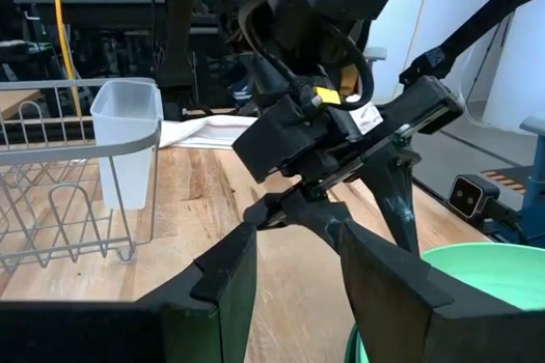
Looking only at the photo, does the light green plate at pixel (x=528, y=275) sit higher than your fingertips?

no

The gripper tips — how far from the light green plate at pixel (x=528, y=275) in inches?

about 10.6 in

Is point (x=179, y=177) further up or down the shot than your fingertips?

up

